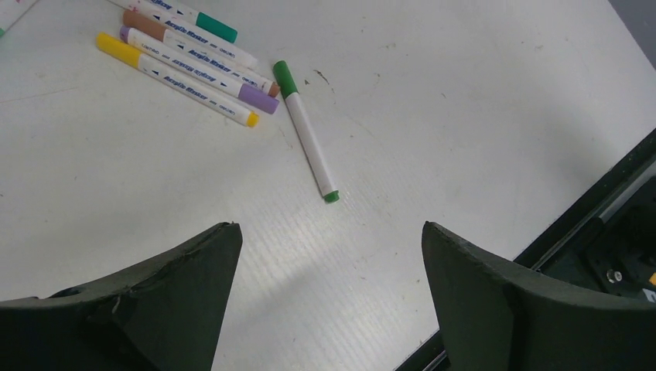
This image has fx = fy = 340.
1. How far is the green marker at pixel column 281, row 69 beyond where the jaws currently end, along the gripper axis?
Approx. 16.8 cm.
2. How far is the brown marker at pixel column 135, row 21 beyond where the jaws currently end, along the gripper axis?
Approx. 17.0 cm.
3. How far is the white marker at pixel column 189, row 86 beyond where the jaws currently end, along the gripper axis?
Approx. 13.1 cm.
4. Is the white marker at pixel column 189, row 86 on the left or right of the gripper as seen in the photo?
Confirmed: left.
